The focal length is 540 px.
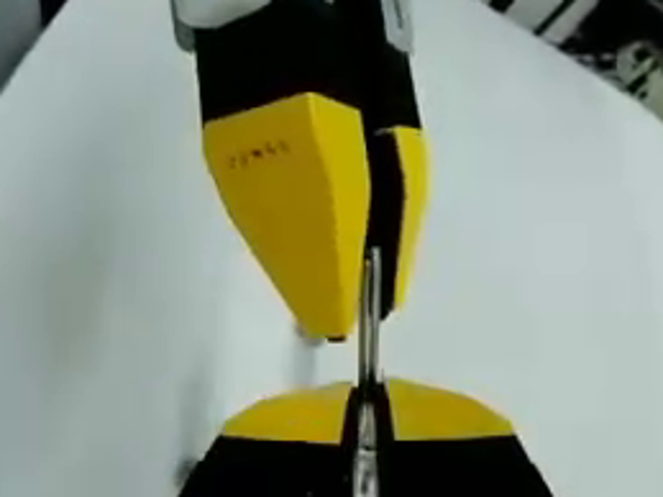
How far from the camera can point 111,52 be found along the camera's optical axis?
28.3 cm

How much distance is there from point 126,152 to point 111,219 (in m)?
0.04

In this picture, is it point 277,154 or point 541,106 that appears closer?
point 277,154

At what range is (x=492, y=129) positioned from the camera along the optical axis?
42.8 centimetres

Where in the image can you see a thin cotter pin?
(375, 303)

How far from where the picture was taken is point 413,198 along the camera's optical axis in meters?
0.14

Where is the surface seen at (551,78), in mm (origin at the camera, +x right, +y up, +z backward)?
(240, 178, -534)

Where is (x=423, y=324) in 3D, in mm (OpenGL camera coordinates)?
(52, -44, -306)

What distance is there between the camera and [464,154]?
15.56 inches

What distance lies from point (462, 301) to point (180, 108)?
202 mm

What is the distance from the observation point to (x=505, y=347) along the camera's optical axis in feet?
1.07

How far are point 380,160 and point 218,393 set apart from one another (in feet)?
0.49

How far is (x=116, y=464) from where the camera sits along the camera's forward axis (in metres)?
0.20

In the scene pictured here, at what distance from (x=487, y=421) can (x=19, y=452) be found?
0.602 feet

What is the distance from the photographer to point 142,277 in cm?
24.1

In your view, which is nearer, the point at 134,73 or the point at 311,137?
the point at 311,137

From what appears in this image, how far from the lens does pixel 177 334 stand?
0.24 meters
